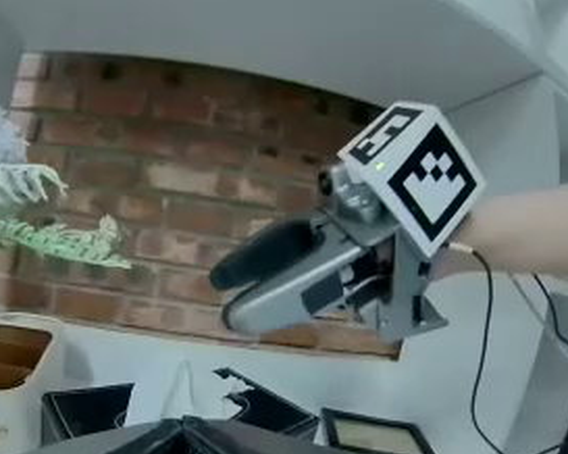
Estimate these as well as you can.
> distance the spot at pixel x=44, y=117 and the spot at pixel x=40, y=328
(in cm)
35.8
> Give the depth of the spot at pixel x=40, y=328 relative to the camera. (in cm)
27.2
> Looking at this photo, what's the depth of the spot at pixel x=123, y=209 (cm)?
45.3
> What depth would a depth sensor at the camera report for the spot at pixel x=227, y=78 (cm)?
51.9
> For the log: distance between the spot at pixel x=123, y=209 and the spot at pixel x=173, y=3 (cm)?
30.4
> What distance separates the spot at pixel x=173, y=3 from the camera (cm)?
31.3
> Which of the spot at pixel x=369, y=71 and the spot at pixel x=396, y=101 is at the greater distance from the camera?
spot at pixel x=396, y=101
